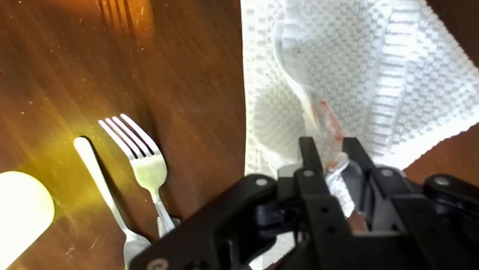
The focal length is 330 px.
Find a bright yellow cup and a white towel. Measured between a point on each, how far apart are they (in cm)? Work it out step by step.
Bright yellow cup: at (12, 223), depth ≈ 23.7 cm
White towel: at (338, 41), depth ≈ 18.1 cm
Offset in the image plane ≈ 25.3 cm
Depth offset = 23.7 - 18.1 = 5.6 cm
Straight-line distance = √(offset in the image plane² + depth offset²) = √(25.3² + 5.6²) = 25.9 cm
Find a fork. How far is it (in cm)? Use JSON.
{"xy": [150, 170], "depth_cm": 24.9}
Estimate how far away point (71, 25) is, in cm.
22.7
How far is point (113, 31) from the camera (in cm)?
22.4
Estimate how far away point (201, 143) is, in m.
0.24
